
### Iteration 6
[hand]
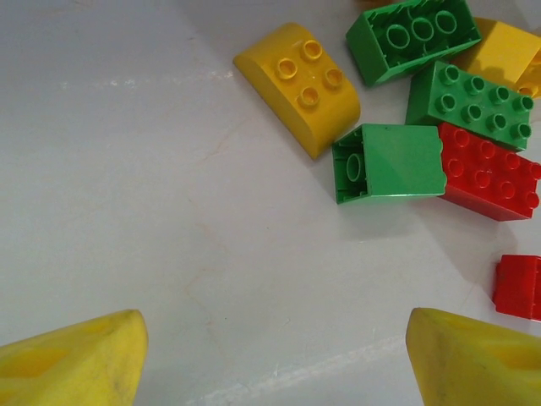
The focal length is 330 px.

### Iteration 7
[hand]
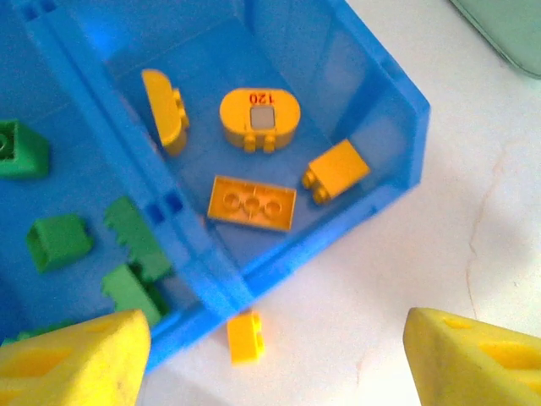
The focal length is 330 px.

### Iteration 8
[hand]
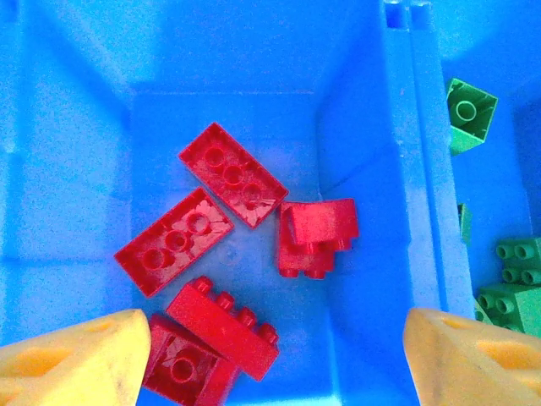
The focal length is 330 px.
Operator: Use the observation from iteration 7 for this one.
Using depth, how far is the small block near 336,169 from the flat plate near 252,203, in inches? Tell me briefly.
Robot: Just about 2.7 inches.
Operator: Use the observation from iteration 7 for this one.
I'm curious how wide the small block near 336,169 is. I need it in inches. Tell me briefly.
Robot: About 1.3 inches.
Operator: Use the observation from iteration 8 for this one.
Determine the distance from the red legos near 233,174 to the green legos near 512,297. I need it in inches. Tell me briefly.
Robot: Estimated: 7.3 inches.
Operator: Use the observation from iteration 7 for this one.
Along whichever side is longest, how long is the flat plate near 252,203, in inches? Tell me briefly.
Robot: 2.5 inches end to end.
